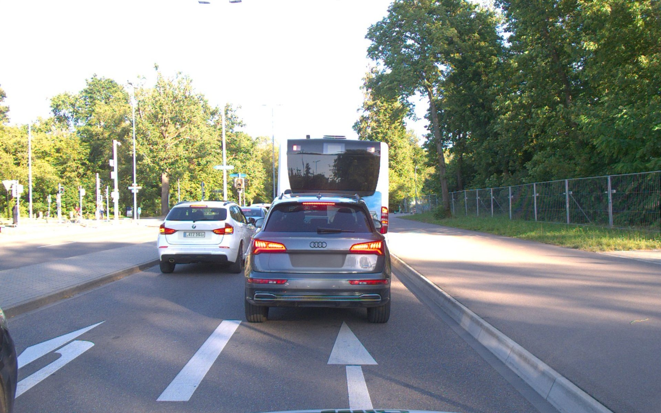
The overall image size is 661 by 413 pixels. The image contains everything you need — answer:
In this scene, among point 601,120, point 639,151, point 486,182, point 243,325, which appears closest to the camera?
point 243,325

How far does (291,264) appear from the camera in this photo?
21.5 feet

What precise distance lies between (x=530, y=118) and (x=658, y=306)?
28876 millimetres

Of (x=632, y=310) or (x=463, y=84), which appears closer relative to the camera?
(x=632, y=310)

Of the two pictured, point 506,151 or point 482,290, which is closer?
point 482,290

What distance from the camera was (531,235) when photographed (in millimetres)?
19341

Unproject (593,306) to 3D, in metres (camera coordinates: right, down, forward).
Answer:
(3.32, 1.26, 7.15)

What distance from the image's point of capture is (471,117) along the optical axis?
39892 millimetres

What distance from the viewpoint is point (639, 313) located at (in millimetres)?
6659

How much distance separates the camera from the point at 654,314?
259 inches

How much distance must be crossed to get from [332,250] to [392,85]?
3246 cm

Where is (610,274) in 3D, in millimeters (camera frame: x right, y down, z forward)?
(4918, 1209, 9942)

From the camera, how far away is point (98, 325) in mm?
7061

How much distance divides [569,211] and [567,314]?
59.5 feet

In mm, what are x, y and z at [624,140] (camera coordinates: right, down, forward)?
(10259, -2117, 19750)

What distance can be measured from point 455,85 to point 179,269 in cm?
3794

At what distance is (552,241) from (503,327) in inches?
485

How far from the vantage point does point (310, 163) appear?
12339 millimetres

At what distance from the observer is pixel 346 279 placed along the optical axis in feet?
21.3

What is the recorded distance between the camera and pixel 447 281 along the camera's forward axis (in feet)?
32.2

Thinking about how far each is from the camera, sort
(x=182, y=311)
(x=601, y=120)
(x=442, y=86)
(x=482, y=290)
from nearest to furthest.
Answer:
(x=182, y=311)
(x=482, y=290)
(x=601, y=120)
(x=442, y=86)

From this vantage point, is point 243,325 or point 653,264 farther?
point 653,264

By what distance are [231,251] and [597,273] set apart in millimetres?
7105
